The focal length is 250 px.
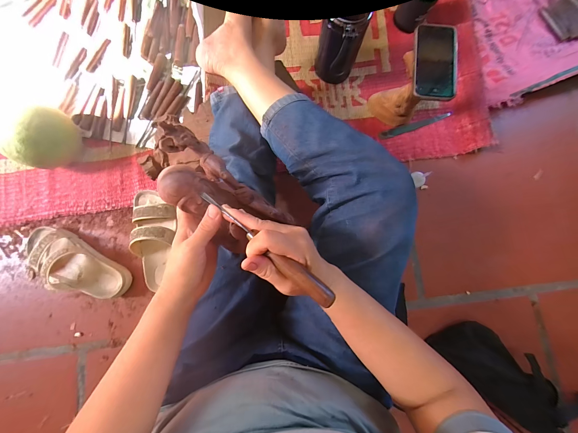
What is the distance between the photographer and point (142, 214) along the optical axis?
0.53m

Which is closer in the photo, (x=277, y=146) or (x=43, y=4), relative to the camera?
(x=277, y=146)

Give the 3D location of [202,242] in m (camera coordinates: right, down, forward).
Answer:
(-0.097, 0.030, 0.275)

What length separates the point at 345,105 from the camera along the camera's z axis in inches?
24.83

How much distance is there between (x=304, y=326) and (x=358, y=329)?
8.7 cm

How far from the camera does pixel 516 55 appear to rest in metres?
0.64

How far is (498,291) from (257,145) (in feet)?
2.06

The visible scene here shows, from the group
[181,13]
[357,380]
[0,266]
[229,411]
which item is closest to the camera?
[229,411]

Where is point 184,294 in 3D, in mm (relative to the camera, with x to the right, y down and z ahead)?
(-117, 87, 275)

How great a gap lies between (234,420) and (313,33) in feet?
2.70

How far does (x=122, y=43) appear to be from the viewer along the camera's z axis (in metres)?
0.61

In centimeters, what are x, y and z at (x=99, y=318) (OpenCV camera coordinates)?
(-41.4, 22.3, 53.6)

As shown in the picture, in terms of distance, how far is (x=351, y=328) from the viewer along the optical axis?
300 millimetres

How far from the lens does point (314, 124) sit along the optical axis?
36.8cm

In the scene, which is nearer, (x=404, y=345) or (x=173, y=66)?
(x=404, y=345)

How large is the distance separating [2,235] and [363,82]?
930mm

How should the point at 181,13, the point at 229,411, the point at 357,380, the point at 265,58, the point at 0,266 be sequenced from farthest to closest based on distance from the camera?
the point at 181,13
the point at 0,266
the point at 265,58
the point at 357,380
the point at 229,411

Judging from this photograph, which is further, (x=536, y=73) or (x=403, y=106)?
(x=536, y=73)

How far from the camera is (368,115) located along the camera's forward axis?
61.8 cm

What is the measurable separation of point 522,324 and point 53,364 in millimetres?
1064

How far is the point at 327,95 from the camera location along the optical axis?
633 mm

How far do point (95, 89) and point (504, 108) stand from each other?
101.2 cm

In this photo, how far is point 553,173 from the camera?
1.988 feet
